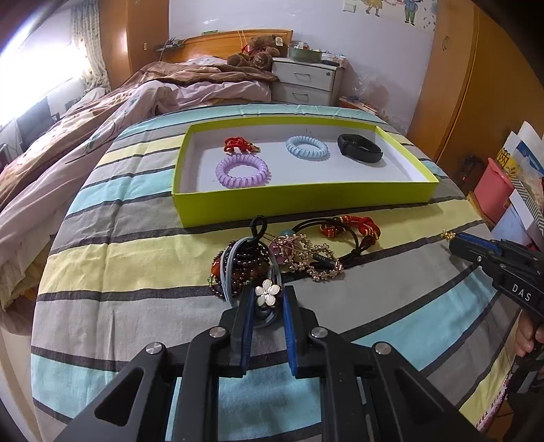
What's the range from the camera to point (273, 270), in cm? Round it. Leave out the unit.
13

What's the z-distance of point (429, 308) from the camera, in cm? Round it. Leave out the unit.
12

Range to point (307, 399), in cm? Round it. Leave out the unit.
9

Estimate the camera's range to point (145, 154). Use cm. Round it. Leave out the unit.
24

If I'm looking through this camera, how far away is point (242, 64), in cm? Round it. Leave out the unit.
101

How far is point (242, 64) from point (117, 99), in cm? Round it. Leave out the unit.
85

